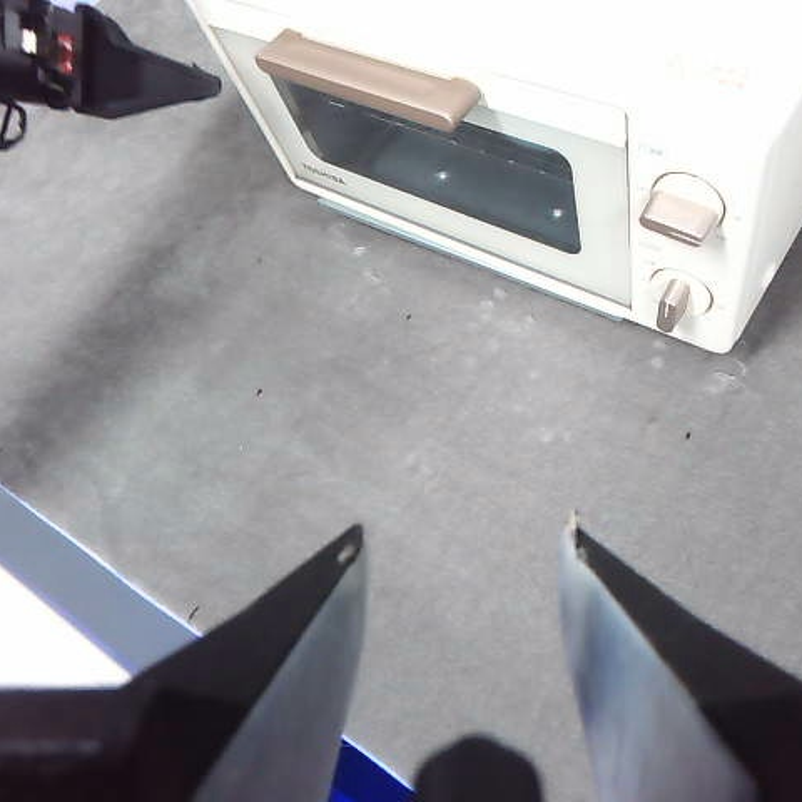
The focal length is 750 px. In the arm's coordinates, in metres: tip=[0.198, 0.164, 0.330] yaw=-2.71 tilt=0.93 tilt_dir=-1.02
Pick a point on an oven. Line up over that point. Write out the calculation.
Oven: pixel (585, 117)
Spot straight below the gripper: (553, 755)
Offset right in the image ≈ 0.040 m
Offset up in the image ≈ 0.249 m
Image right, in the arm's axes = (cos(yaw), sin(yaw)) = (cos(-2.71), sin(-2.71)) = (-0.908, -0.418)
Image up, in the arm's axes = (-sin(yaw), cos(yaw)) = (0.418, -0.908)
Move = offset right · image right + offset up · image up = 0.040 · (-0.908, -0.418) + 0.249 · (0.418, -0.908) = (0.068, -0.243) m
Target = tip + move = (0.198, 0.164) + (0.068, -0.243) = (0.266, -0.079) m
Length of the move = √(0.068² + (-0.243)²) = 0.252 m
Lined up before moving (within 0.02 m)? 0.252 ≥ 0.02, so no
